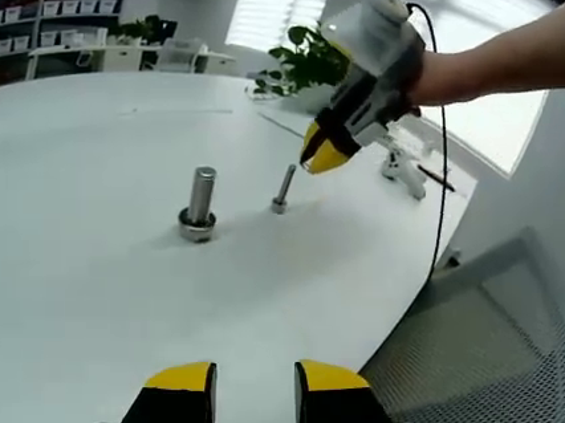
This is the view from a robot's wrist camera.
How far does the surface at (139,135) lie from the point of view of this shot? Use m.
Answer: ~0.413 m.
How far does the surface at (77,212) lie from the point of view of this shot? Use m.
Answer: ~0.226 m.
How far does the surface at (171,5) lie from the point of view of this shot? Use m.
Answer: ~3.773 m.
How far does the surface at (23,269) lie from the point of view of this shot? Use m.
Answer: ~0.151 m.
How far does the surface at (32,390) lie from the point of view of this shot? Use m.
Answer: ~0.090 m.
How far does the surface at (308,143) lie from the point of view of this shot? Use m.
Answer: ~0.312 m.
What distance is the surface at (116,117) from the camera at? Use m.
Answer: ~0.460 m.
